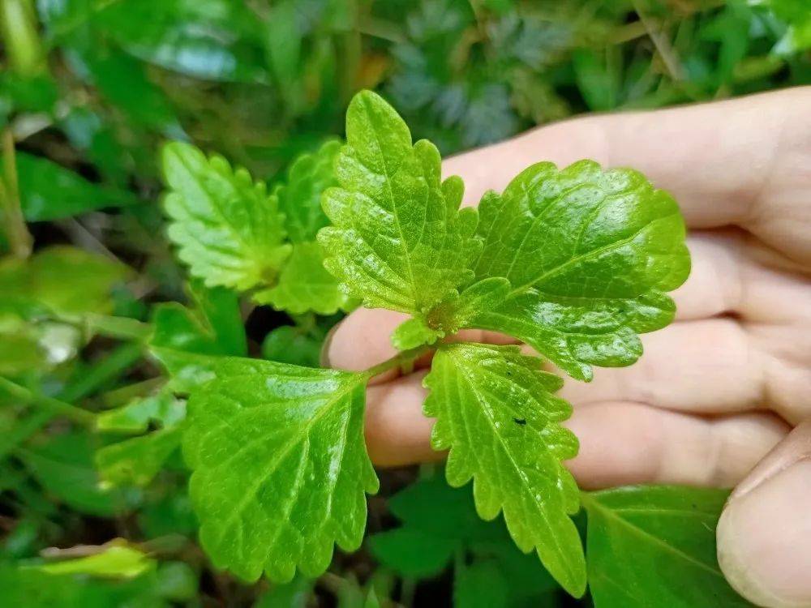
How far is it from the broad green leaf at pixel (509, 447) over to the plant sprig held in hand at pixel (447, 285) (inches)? 1.1in.
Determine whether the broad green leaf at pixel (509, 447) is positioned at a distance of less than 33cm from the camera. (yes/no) Yes.
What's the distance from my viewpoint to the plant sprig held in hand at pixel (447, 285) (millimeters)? 193mm.
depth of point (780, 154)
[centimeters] 22.2cm.
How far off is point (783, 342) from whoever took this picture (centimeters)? 23.5cm.
